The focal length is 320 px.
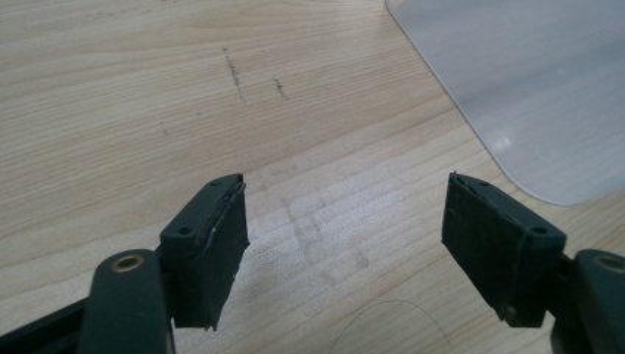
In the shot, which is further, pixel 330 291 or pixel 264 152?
pixel 264 152

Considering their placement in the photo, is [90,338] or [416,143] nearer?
[90,338]

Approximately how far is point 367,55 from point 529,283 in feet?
0.509

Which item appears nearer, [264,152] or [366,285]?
[366,285]

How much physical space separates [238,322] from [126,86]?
5.35 inches

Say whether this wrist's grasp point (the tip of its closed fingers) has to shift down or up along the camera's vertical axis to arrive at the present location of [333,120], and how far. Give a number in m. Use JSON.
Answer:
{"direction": "up", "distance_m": 0.038}

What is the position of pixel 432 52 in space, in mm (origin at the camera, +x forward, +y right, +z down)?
(193, 73, -76)

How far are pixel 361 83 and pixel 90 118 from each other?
0.144 metres

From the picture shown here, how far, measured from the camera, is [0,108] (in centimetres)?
16.2

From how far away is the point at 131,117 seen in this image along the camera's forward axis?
6.43 inches

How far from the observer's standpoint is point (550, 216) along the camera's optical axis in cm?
15.2

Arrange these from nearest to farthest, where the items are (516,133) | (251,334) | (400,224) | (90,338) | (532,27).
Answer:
(90,338) → (251,334) → (400,224) → (516,133) → (532,27)

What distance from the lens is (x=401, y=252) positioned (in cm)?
14.1

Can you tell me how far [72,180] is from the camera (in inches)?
5.80

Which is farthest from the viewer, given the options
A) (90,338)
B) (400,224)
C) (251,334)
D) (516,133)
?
(516,133)

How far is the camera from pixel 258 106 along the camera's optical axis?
0.558 feet

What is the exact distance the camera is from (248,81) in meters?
0.177

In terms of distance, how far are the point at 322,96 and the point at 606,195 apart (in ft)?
0.498

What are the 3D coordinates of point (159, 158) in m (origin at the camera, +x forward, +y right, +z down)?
(0.155, -0.074, -0.009)

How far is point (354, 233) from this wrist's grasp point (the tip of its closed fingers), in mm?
36

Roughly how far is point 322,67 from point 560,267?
151 millimetres

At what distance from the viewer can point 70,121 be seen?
0.161m

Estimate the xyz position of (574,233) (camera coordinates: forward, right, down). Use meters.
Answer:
(0.149, 0.123, 0.026)

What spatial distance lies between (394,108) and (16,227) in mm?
186

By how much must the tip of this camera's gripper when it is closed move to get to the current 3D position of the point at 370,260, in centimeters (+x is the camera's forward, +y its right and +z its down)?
(2.6, 1.6, 2.9)

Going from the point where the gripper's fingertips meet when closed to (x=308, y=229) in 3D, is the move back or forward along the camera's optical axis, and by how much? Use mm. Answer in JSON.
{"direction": "forward", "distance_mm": 30}

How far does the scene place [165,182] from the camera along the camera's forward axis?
15.0 cm
